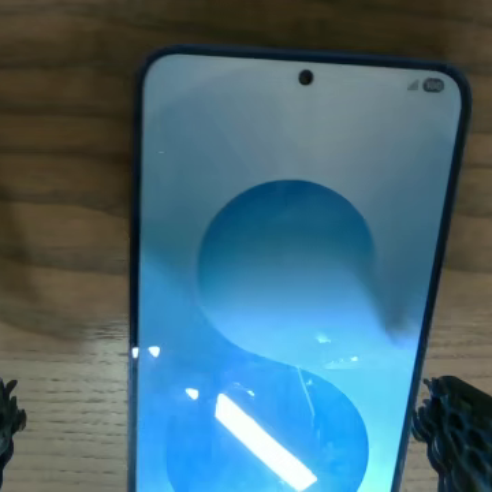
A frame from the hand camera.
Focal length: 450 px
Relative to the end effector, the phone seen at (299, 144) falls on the right.
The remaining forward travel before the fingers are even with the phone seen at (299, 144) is 0.03 m.
